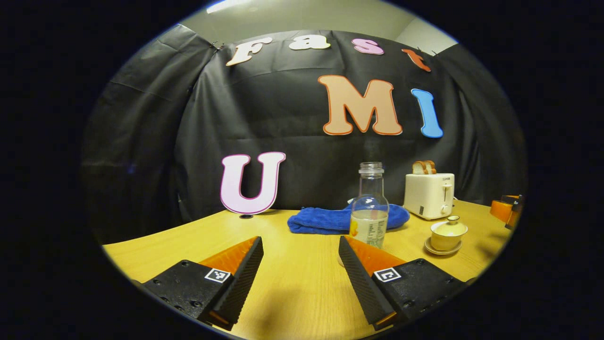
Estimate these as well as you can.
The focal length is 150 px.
Operator: Point to a white toaster. If it isn't there, say None.
Robot: (429, 194)
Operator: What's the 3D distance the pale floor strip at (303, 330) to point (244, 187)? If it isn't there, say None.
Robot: None
Operator: Find the blue cloth. Give the pixel, then the depth in centimeters. If it isn't there, say None.
Robot: (325, 221), 39.3 cm
